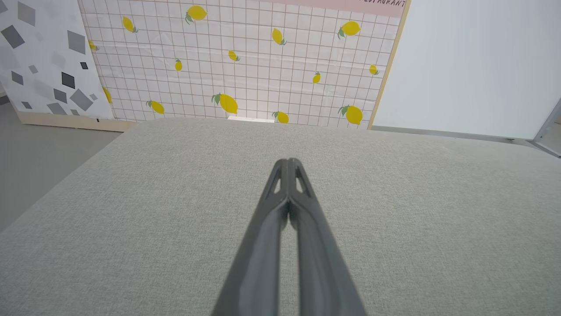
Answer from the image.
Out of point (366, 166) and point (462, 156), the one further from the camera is point (462, 156).
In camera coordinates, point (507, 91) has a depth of 108.5 cm.
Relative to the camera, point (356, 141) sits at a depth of 43.8 cm.
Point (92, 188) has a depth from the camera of 29.0 cm.
